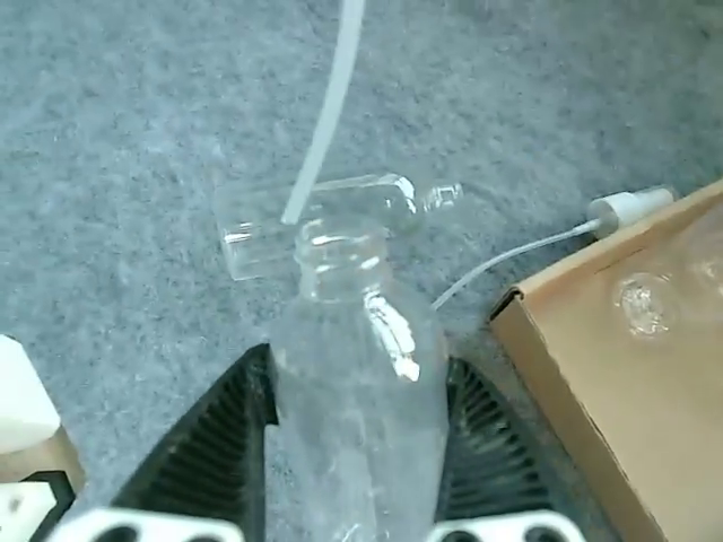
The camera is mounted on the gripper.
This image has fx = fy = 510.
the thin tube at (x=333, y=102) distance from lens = 28.0 centimetres
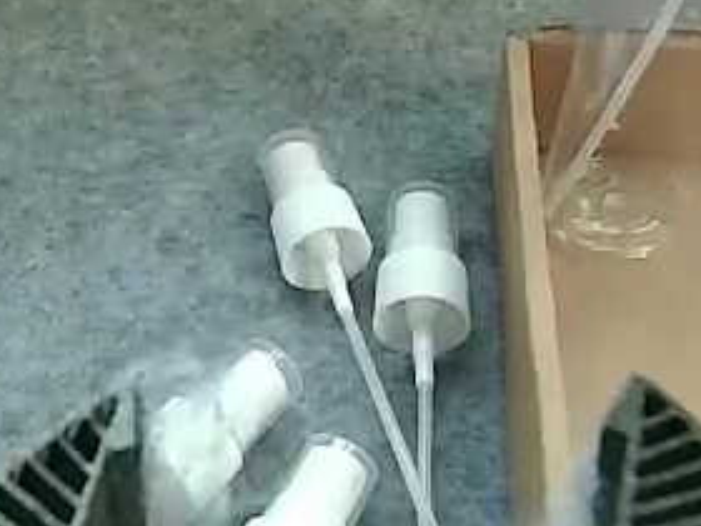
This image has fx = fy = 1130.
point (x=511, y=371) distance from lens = 26.2 centimetres
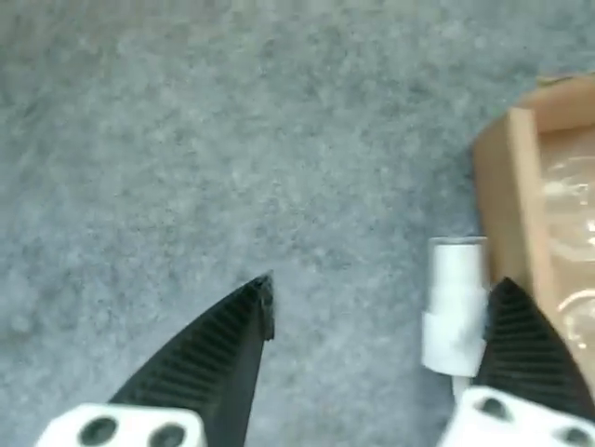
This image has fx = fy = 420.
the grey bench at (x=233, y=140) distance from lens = 14.8 centimetres
